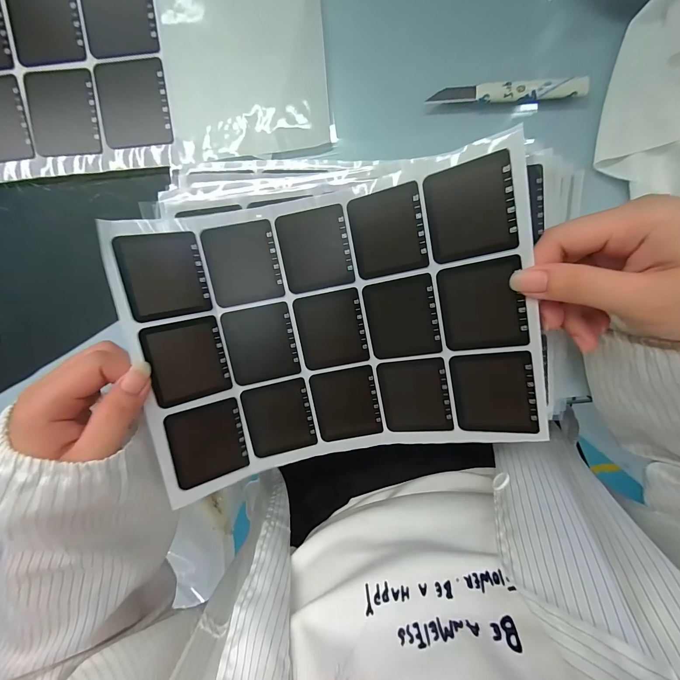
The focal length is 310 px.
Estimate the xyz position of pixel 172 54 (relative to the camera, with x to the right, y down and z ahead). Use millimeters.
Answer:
(-118, -201, 222)

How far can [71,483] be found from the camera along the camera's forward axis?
17.4cm

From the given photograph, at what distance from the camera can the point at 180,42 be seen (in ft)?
0.723

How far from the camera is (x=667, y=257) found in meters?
0.150

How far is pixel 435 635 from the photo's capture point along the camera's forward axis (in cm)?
19.1

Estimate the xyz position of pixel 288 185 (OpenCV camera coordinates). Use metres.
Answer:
(-0.037, -0.111, 0.226)

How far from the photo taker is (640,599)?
17.3 centimetres

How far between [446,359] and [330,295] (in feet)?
0.312

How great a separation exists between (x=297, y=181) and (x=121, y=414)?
190mm

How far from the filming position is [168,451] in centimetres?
21.5

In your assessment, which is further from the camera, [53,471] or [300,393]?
[300,393]

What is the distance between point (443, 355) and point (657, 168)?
19.8 cm

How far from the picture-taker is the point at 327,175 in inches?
8.88

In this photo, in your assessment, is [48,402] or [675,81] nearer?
[48,402]

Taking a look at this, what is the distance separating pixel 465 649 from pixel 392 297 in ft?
0.703

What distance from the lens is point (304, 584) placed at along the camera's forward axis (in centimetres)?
23.7

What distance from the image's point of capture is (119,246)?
0.196 m

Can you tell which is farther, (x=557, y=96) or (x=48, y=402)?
(x=557, y=96)

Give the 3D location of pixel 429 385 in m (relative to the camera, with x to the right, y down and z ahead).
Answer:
(0.065, 0.033, 0.229)

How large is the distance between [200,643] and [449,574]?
19.3 cm

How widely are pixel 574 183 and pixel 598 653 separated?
0.896ft
